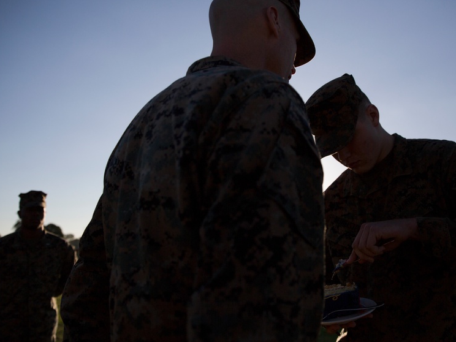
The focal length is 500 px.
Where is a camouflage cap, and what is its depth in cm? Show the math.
Pixel: (334, 113)
Endpoints: (322, 157), (344, 73)
Apparent size = √((344 − 322)² + (157 − 73)²) = 87 px
True size ≈ 22.9 cm
Distance = focal length × true size / apparent size = 500 × 22.9 / 87 = 131.6 cm
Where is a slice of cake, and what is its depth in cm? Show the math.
Pixel: (341, 300)
Endpoints: (323, 312), (358, 289)
Apparent size = √((358 − 323)² + (312 − 289)²) = 42 px
True size ≈ 8.9 cm
Distance = focal length × true size / apparent size = 500 × 8.9 / 42 = 106.0 cm
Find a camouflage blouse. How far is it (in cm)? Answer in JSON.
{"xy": [19, 284], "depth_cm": 283.4}
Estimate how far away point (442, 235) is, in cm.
108.8
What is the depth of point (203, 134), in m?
0.68
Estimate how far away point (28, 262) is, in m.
2.91
